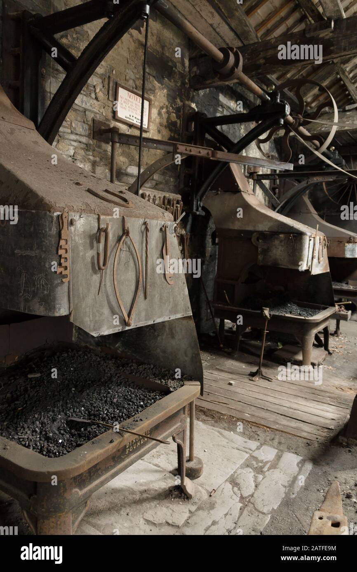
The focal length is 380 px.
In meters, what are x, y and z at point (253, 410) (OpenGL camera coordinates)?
(0.75, -1.25, -3.84)

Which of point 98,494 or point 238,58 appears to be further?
point 238,58

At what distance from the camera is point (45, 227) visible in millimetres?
1674

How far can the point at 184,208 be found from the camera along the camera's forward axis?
5.59 meters

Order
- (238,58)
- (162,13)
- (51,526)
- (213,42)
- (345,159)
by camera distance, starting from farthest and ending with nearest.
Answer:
(345,159), (213,42), (238,58), (162,13), (51,526)

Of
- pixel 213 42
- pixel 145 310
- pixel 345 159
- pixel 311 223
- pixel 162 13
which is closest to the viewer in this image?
pixel 145 310

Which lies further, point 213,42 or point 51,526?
point 213,42

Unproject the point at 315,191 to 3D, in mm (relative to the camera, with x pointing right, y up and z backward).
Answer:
(4002, 2774, -11172)

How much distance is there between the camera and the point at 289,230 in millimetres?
4816

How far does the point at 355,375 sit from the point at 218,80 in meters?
4.35

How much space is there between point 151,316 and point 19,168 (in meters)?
1.05

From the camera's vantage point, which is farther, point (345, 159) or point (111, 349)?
point (345, 159)

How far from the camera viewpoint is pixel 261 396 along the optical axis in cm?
415

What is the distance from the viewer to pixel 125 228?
2.01 meters

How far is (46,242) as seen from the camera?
168cm

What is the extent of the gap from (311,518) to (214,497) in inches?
24.3

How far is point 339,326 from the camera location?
267 inches

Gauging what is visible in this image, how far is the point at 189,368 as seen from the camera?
8.53 feet

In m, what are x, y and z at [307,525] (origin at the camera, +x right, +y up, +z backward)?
(0.79, -1.47, -2.35)

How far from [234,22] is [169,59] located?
0.96m

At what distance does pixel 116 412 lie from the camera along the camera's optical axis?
7.20 feet

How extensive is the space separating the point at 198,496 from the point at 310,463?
1.02 meters

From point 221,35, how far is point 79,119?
8.76 feet
